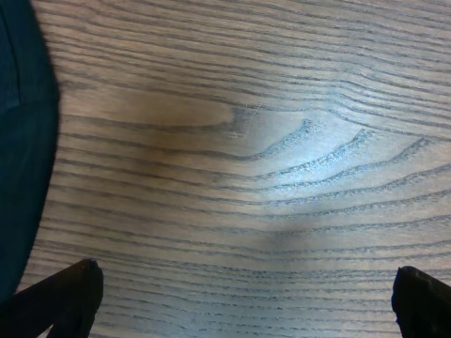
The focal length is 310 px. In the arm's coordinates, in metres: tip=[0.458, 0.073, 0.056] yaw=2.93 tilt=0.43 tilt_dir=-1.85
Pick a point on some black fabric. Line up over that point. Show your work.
Black fabric: at (1, 79)
Where the gripper would land: (244, 232)
Error right in the image: about -0.115 m
Error up in the image: about 0.074 m
Image right, in the arm's axes = (cos(yaw), sin(yaw)) = (cos(2.93), sin(2.93)) = (-0.978, 0.210)
Image up, in the arm's axes = (-sin(yaw), cos(yaw)) = (-0.210, -0.978)
Move = error right * image right + error up * image up = -0.115 * (-0.978, 0.210) + 0.074 * (-0.210, -0.978) = (0.097, -0.097) m
Goal = tip + move = (0.458, 0.073) + (0.097, -0.097) = (0.555, -0.024) m
Distance to move = sqrt(0.097^2 + (-0.097)^2) = 0.137 m
Lined up before the move (within 0.02 m)? 0.137 >= 0.02, so no
